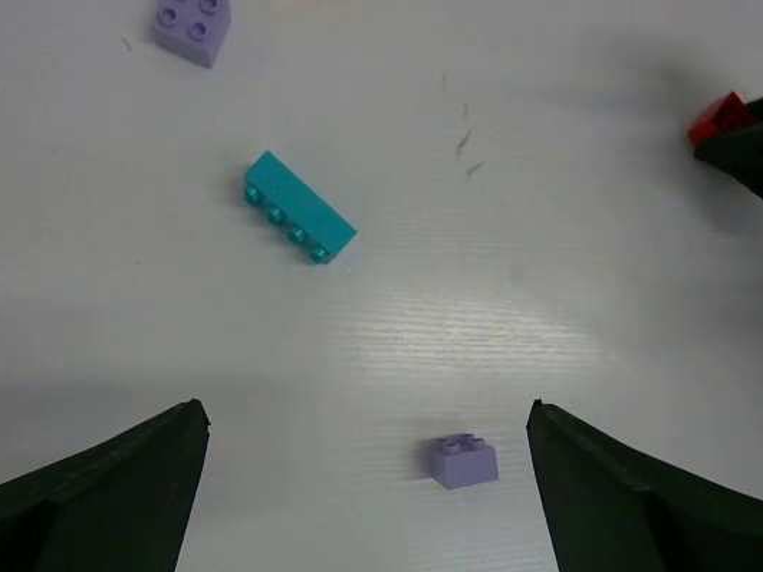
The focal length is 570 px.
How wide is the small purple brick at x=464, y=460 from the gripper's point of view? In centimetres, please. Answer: 4.3
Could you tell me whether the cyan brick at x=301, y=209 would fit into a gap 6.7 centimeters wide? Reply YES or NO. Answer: YES
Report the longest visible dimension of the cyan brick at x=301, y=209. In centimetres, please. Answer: 6.4
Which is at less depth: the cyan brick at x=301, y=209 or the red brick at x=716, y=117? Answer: cyan brick
